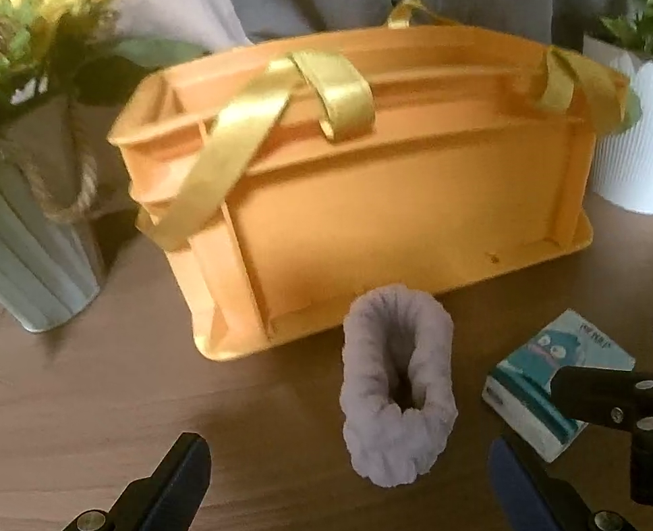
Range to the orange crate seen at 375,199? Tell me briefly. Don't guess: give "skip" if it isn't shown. Estimated at 8.0 inches.
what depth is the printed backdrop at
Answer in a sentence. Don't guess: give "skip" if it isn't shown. skip
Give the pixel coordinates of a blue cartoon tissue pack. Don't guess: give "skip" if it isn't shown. 529,374
